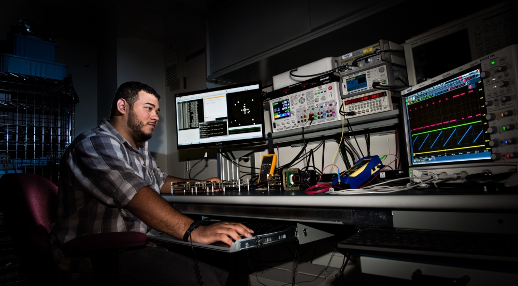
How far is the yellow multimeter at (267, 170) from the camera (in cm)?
161.4
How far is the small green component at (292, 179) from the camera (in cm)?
130.1
